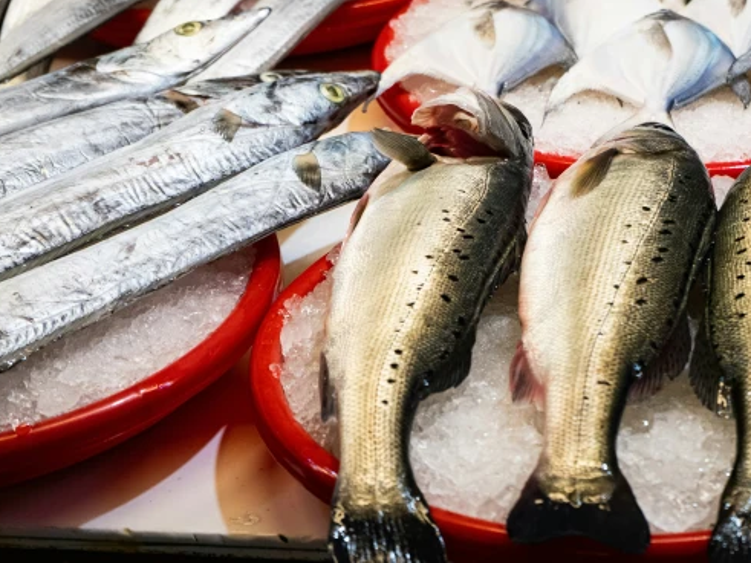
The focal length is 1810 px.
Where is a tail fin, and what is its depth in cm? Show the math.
Location: (580, 517)
Opposite edges: (510, 514), (646, 522)
Apparent span = √((646 - 510)² + (522 - 514)²) = 136 px
Actual span ≈ 7.0 cm
Distance from the camera = focal length · actual span / apparent span = 1810 · 7.0 / 136 = 93.2 cm
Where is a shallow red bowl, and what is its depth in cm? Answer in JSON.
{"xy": [666, 545], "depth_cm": 96.9}
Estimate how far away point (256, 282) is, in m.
1.19
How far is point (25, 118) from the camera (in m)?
1.31
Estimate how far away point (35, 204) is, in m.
1.18
